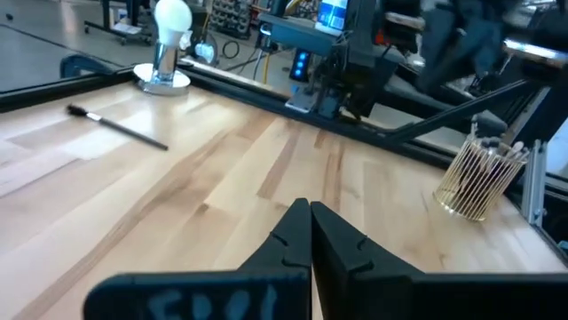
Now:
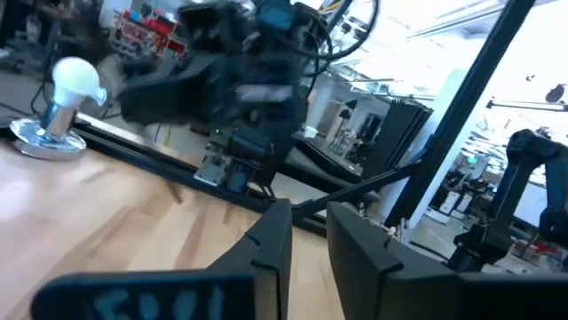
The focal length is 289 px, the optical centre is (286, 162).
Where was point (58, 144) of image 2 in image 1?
[168, 81]
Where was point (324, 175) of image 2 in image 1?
[429, 101]
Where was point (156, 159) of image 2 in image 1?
[252, 91]
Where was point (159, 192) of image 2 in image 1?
[253, 119]
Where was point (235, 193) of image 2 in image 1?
[326, 118]
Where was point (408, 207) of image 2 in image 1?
[548, 125]
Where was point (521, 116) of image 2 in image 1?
out of view
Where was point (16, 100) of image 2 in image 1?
hidden
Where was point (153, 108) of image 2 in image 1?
moved
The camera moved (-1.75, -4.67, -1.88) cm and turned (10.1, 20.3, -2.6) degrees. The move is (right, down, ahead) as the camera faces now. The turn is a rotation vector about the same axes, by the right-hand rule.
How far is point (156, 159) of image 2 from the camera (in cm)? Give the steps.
Match in image 1: (252, 91)
Lens distortion: small
Corrected for the turn = (252, 91) rotated by (-10.1, -20.3, 2.6) degrees = (144, 135)
Shift in y = 135 − 159 = -24 px
Pixels from centre = 135 − 162 = -27 px
Depth = (focal length × move down − pixels from centre × move ahead) / shift = (289 × (-4.67) − (-27) × (-1.88)) / (-24) = (-1349.63 − 50.76) / (-24) = -1400.39 / (-24) = 58.3 cm
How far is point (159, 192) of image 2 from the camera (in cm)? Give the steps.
Match in image 1: (253, 119)
Lens distortion: small
Corrected for the turn = (253, 119) rotated by (-10.1, -20.3, 2.6) degrees = (142, 165)
Shift in y = 165 − 192 = -27 px
Pixels from centre = 165 − 162 = 3 px
Depth = (focal length × move down − pixels from centre × move ahead) / shift = (289 × (-4.67) − 3 × (-1.88)) / (-27) = (-1349.63 − (-5.64)) / (-27) = -1343.99 / (-27) = 49.8 cm
